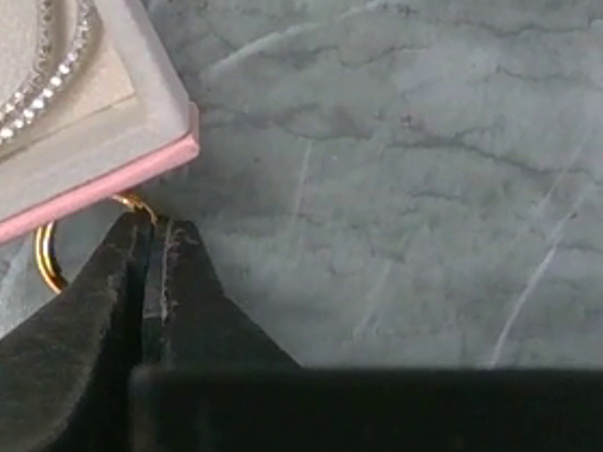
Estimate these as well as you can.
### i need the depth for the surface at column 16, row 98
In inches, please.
5.4 inches.

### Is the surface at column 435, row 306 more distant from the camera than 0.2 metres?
No.

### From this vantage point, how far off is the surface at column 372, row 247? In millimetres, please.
156 millimetres.

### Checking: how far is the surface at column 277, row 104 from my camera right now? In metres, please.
0.149 metres.

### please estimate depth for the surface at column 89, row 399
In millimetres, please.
81 millimetres.

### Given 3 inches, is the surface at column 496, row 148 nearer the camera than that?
No.

